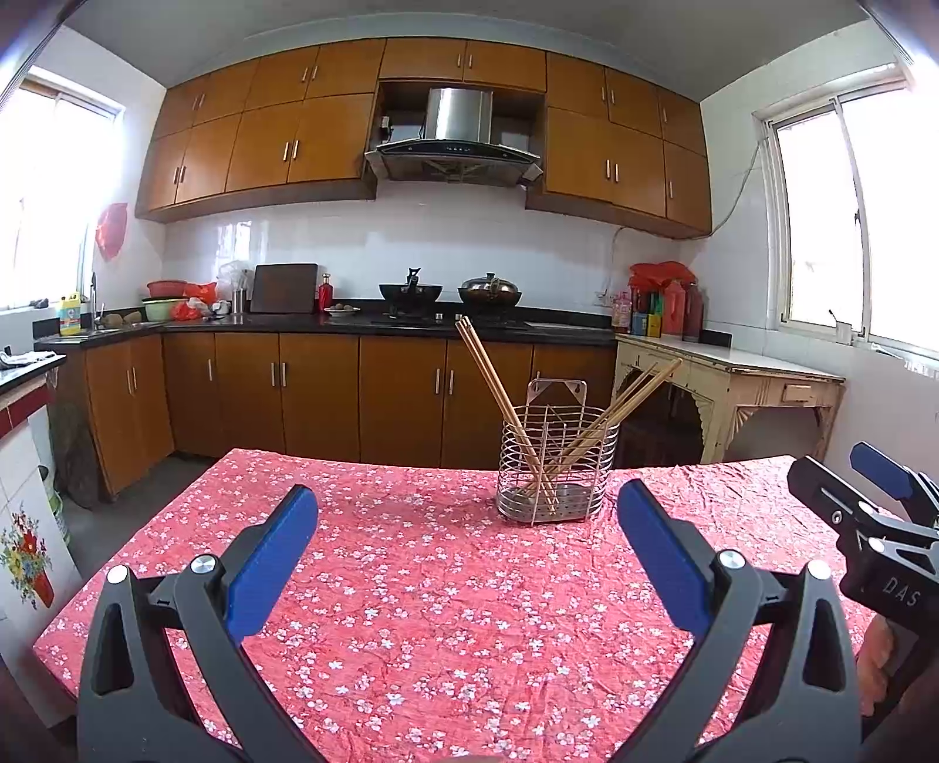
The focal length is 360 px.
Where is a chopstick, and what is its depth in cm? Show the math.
Pixel: (464, 327)
Opposite edges: (461, 319), (554, 500)
Span in the image = √((554 − 461)² + (500 − 319)²) = 203 px
Real span ≈ 24.6 cm
Depth = focal length × real span ÷ span in the image = 360 × 24.6 ÷ 203 = 43.6 cm
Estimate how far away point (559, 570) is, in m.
0.33
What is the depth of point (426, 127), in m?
1.53
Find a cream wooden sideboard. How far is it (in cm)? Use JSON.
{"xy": [728, 382], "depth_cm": 80.0}
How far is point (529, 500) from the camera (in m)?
0.43
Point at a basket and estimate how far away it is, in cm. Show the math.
Pixel: (578, 480)
Opposite edges: (550, 522), (566, 379)
Span in the image = √((566 − 550)² + (522 − 379)²) = 144 px
Real span ≈ 18.4 cm
Depth = focal length × real span ÷ span in the image = 360 × 18.4 ÷ 144 = 46.0 cm
